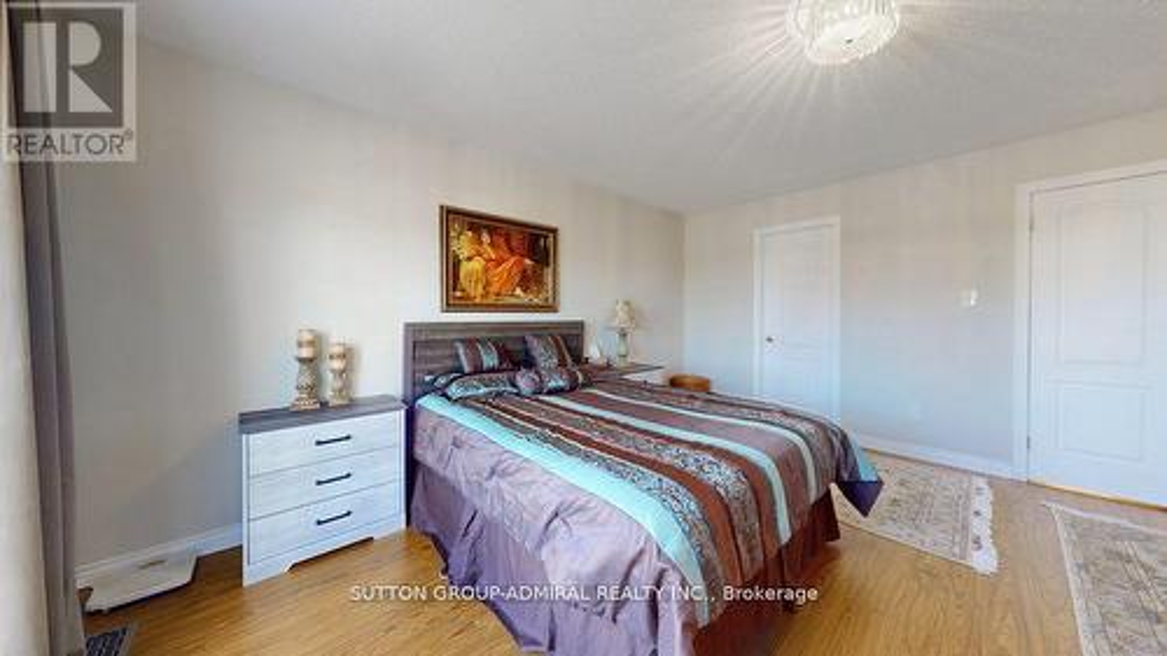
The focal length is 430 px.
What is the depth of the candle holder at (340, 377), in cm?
236.9
